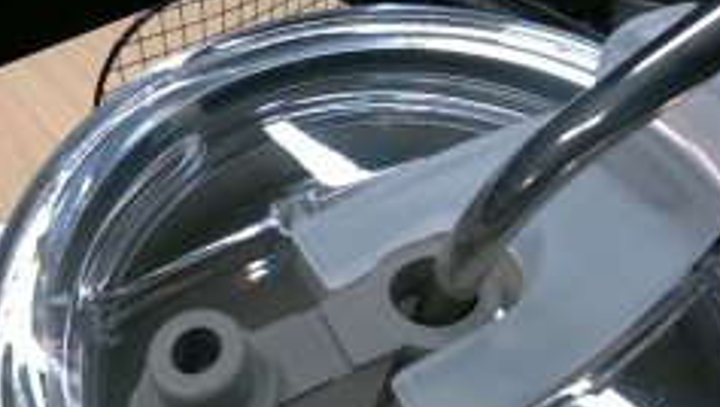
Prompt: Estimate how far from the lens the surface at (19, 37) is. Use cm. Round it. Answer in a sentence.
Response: I'd estimate 123 centimeters.

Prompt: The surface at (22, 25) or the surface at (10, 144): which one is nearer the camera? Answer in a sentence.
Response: That would be the surface at (10, 144).

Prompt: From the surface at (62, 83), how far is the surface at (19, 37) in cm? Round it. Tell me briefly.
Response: Straight line: 81 centimeters.

